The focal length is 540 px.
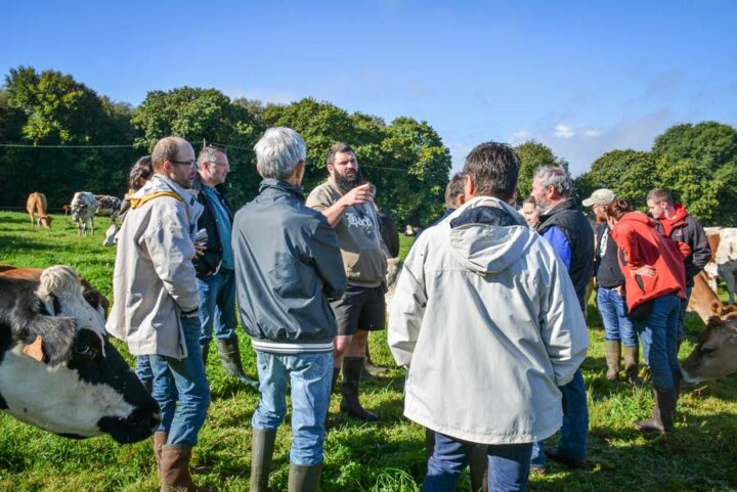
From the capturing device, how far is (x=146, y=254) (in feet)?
10.7

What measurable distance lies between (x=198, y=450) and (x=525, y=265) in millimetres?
2881

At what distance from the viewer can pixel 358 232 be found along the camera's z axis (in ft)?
15.4

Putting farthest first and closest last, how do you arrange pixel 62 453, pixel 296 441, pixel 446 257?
pixel 62 453, pixel 296 441, pixel 446 257

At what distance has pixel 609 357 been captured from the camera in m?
6.59

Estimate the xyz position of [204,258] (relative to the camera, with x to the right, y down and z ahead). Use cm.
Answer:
(-146, 11, 480)

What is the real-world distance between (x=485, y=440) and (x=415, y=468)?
5.26 feet

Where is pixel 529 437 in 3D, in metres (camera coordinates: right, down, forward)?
(0.72, 0.86, 2.41)

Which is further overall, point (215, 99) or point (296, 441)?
point (215, 99)

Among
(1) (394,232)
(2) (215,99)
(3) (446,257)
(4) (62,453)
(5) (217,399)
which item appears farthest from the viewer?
(2) (215,99)

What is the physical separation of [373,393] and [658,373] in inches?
107

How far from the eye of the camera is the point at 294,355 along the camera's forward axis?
10.0 ft

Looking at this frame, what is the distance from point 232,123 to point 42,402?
41.1 meters

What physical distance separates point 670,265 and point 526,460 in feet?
11.5

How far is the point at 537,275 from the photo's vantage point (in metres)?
2.46

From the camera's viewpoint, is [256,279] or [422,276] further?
[256,279]

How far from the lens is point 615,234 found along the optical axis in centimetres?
534

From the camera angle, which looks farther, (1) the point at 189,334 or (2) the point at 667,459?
(2) the point at 667,459

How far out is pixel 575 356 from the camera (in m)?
2.52

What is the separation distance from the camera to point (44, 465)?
3779 mm

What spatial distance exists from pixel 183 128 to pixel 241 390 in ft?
121

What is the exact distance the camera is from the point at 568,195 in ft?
14.7

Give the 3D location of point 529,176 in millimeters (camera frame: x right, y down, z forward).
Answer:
(12200, -5267, 40812)
